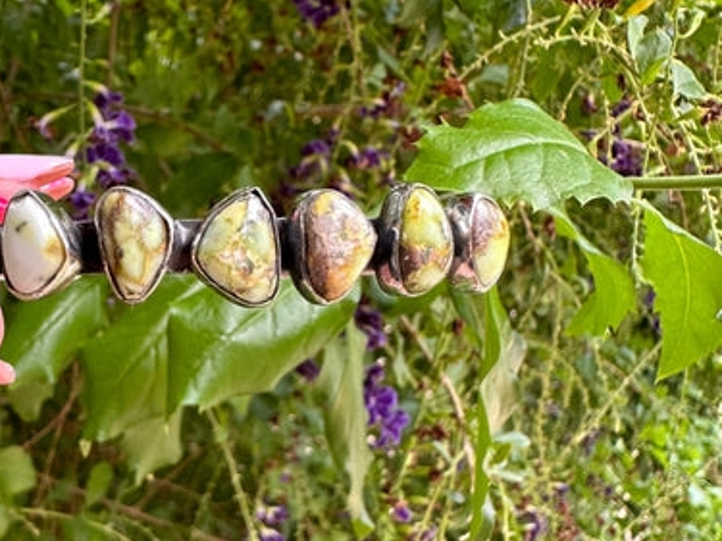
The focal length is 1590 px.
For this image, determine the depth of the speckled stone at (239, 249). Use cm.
15.6
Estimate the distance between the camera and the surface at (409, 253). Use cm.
16.2
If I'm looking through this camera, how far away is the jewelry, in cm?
15.6
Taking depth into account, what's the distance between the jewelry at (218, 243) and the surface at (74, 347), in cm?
7.3
